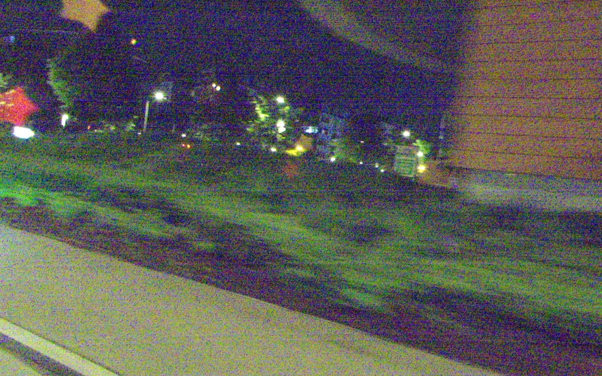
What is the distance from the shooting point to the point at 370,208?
7544 mm

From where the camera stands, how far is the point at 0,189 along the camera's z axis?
12.0m

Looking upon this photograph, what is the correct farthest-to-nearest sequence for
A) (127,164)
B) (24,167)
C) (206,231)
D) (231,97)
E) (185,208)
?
1. (231,97)
2. (127,164)
3. (24,167)
4. (185,208)
5. (206,231)

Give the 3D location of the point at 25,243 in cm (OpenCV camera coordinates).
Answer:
(-432, 87, 786)

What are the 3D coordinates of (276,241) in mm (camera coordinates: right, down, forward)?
(-311, 693, 6266)

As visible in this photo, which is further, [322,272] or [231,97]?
[231,97]

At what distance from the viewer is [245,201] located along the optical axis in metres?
8.72

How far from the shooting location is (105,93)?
39920 mm

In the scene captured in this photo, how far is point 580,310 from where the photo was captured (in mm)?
4171

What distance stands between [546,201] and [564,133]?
43.1 inches

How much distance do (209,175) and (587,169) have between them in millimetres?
8388

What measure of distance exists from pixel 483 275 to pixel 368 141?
67.9 m

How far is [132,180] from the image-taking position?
10.5 metres

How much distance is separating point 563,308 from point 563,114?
3.83 m

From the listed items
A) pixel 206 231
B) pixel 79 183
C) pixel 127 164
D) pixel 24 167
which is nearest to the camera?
pixel 206 231

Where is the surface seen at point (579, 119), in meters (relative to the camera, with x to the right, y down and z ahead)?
(4.35, -1.03, 6.74)

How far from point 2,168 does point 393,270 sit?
10.4 m

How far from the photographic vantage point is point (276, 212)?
8.45 meters

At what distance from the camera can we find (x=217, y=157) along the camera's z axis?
12.3m

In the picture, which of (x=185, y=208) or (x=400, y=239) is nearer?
(x=400, y=239)

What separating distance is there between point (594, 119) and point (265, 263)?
5.40m

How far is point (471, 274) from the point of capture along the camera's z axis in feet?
17.2

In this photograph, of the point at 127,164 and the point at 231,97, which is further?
the point at 231,97
